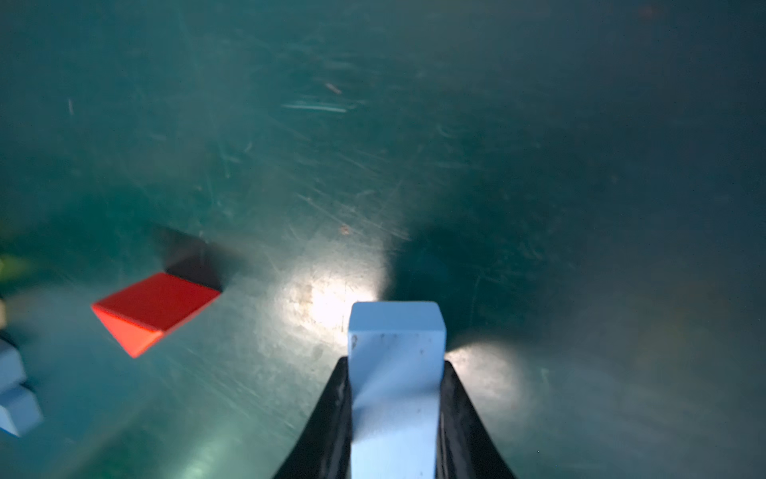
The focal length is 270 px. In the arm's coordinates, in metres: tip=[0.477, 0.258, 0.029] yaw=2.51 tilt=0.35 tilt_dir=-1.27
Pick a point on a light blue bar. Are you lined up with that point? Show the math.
Light blue bar: pixel (395, 331)
Where the gripper would land: (394, 389)
Gap right in the picture ≈ 0.002 m
Gap up in the picture ≈ 0.028 m
Picture right, in the arm's axes = (cos(yaw), sin(yaw)) = (cos(2.51), sin(2.51)) = (-0.807, 0.590)
Picture up, in the arm's axes = (-sin(yaw), cos(yaw)) = (-0.590, -0.807)
Move = gap right · picture right + gap up · picture up = 0.002 · (-0.807, 0.590) + 0.028 · (-0.590, -0.807) = (-0.018, -0.021) m
Goal = tip + move = (0.477, 0.258) + (-0.018, -0.021) = (0.459, 0.237) m
Length of the move = √((-0.018)² + (-0.021)²) = 0.028 m
Lined up (within 0.02 m)? 0.028 ≥ 0.02, so no
